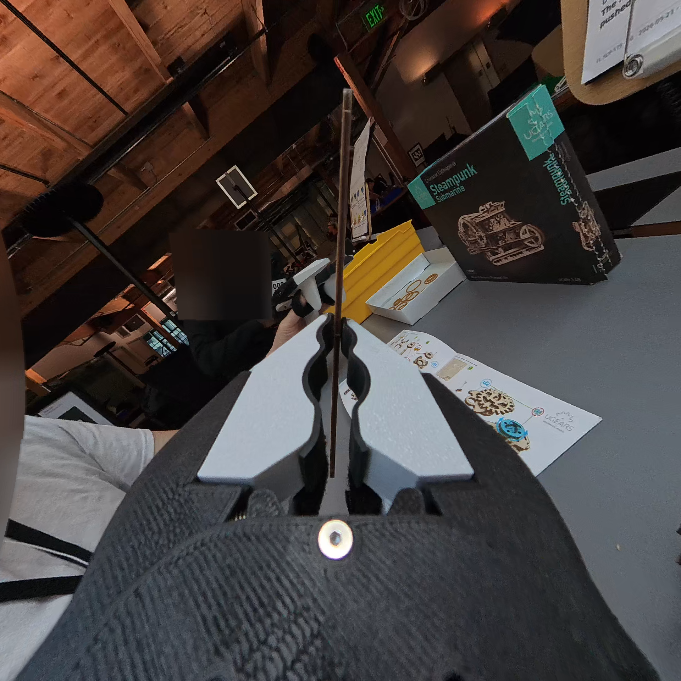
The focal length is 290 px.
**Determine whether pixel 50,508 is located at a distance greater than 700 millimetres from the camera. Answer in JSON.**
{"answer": false}

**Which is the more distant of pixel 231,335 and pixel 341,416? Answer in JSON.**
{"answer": "pixel 231,335"}

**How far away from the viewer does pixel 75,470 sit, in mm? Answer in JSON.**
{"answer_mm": 352}

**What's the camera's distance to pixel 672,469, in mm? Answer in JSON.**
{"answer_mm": 140}

